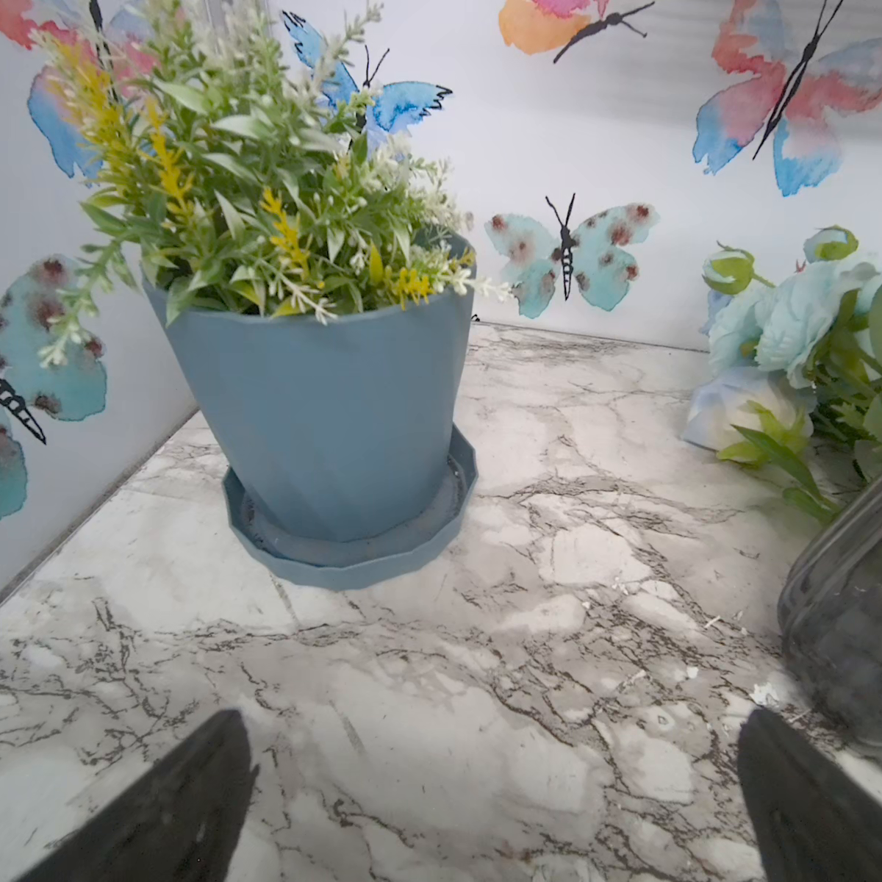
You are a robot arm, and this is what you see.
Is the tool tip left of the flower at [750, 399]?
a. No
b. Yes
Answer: b
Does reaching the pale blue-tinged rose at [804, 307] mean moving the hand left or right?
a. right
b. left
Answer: a
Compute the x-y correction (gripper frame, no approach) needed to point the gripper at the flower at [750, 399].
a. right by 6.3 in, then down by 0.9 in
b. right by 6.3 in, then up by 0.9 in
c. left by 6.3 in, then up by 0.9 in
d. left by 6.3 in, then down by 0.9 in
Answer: a
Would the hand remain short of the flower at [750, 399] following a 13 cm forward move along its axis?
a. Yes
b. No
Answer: a
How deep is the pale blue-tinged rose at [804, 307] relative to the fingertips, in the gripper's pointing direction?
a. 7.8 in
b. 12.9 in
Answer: a
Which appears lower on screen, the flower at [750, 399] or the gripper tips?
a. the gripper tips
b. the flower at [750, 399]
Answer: a
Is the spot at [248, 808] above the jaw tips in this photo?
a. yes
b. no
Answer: b
